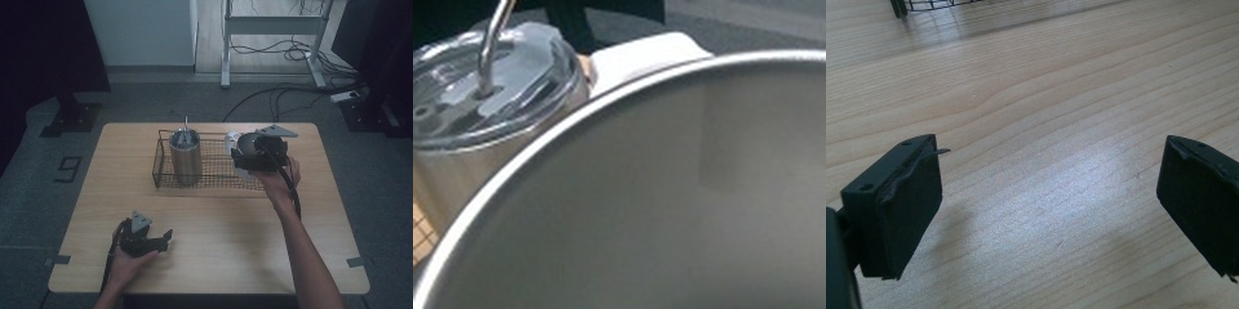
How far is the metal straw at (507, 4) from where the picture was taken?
About 9.5 inches.

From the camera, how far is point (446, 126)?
About 8.8 inches.

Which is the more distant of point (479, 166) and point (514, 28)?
Point (514, 28).

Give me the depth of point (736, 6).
About 76.3 inches.

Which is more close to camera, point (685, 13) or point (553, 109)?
Point (553, 109).

